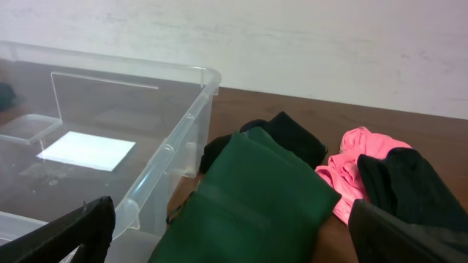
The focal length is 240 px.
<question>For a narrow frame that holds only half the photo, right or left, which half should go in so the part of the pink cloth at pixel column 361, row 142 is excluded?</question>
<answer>Left.</answer>
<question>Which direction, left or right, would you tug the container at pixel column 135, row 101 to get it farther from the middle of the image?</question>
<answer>Left.</answer>
